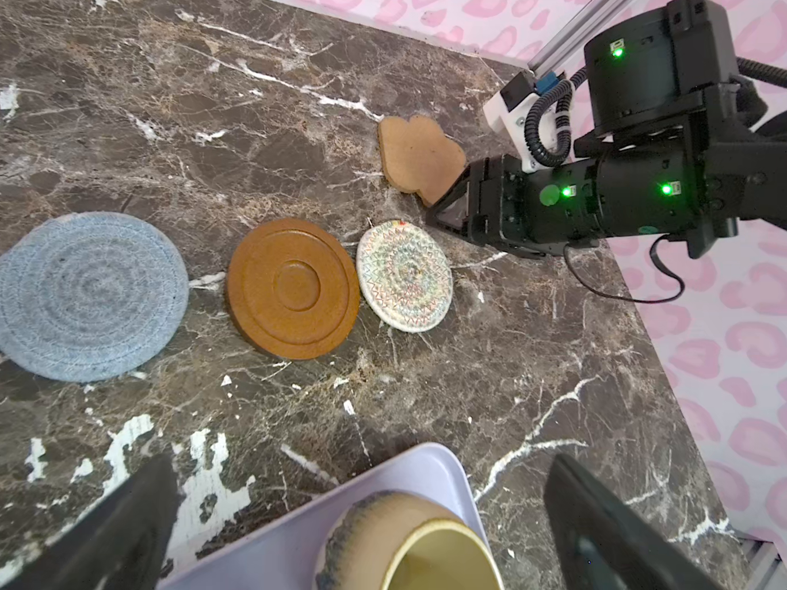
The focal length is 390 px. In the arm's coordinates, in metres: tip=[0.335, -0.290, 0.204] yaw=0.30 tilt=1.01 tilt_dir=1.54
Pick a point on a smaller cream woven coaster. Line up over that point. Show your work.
Smaller cream woven coaster: at (405, 274)
Where the gripper would land: (212, 470)
Offset right in the image: about 0.149 m
Offset up in the image: about 0.152 m
Image right, in the arm's axes = (cos(yaw), sin(yaw)) = (cos(0.30), sin(0.30)) = (0.955, 0.296)
Image up, in the arm's axes = (-sin(yaw), cos(yaw)) = (-0.296, 0.955)
Move = offset right * image right + offset up * image up = 0.149 * (0.955, 0.296) + 0.152 * (-0.296, 0.955) = (0.097, 0.189) m
Target = tip + move = (0.335, -0.290) + (0.097, 0.189) = (0.432, -0.101) m
Length of the move = sqrt(0.097^2 + 0.189^2) = 0.212 m
Lined up already (within 0.02 m)? 0.212 >= 0.02, so no
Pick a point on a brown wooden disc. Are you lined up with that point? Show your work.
Brown wooden disc: at (292, 286)
Where the gripper would land: (212, 470)
Offset right in the image: about 0.041 m
Offset up in the image: about 0.121 m
Image right, in the arm's axes = (cos(yaw), sin(yaw)) = (cos(0.30), sin(0.30)) = (0.955, 0.296)
Image up, in the arm's axes = (-sin(yaw), cos(yaw)) = (-0.296, 0.955)
Move = offset right * image right + offset up * image up = 0.041 * (0.955, 0.296) + 0.121 * (-0.296, 0.955) = (0.003, 0.128) m
Target = tip + move = (0.335, -0.290) + (0.003, 0.128) = (0.338, -0.162) m
Length of the move = sqrt(0.003^2 + 0.128^2) = 0.128 m
Lined up (within 0.02 m)? 0.128 >= 0.02, so no
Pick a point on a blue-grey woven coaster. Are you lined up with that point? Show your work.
Blue-grey woven coaster: at (86, 296)
Where the gripper would land: (212, 470)
Offset right in the image: about -0.092 m
Offset up in the image: about 0.092 m
Image right, in the arm's axes = (cos(yaw), sin(yaw)) = (cos(0.30), sin(0.30)) = (0.955, 0.296)
Image up, in the arm's axes = (-sin(yaw), cos(yaw)) = (-0.296, 0.955)
Move = offset right * image right + offset up * image up = -0.092 * (0.955, 0.296) + 0.092 * (-0.296, 0.955) = (-0.115, 0.061) m
Target = tip + move = (0.335, -0.290) + (-0.115, 0.061) = (0.220, -0.229) m
Length of the move = sqrt((-0.115)^2 + 0.061^2) = 0.130 m
Lined up (within 0.02 m)? 0.130 >= 0.02, so no
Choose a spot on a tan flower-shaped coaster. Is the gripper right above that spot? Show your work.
Tan flower-shaped coaster: at (417, 161)
Where the gripper would land: (212, 470)
Offset right in the image: about 0.173 m
Offset up in the image: about 0.284 m
Image right, in the arm's axes = (cos(yaw), sin(yaw)) = (cos(0.30), sin(0.30)) = (0.955, 0.296)
Image up, in the arm's axes = (-sin(yaw), cos(yaw)) = (-0.296, 0.955)
Move = offset right * image right + offset up * image up = 0.173 * (0.955, 0.296) + 0.284 * (-0.296, 0.955) = (0.081, 0.322) m
Target = tip + move = (0.335, -0.290) + (0.081, 0.322) = (0.416, 0.032) m
Length of the move = sqrt(0.081^2 + 0.322^2) = 0.332 m
Lined up (within 0.02 m)? 0.332 >= 0.02, so no
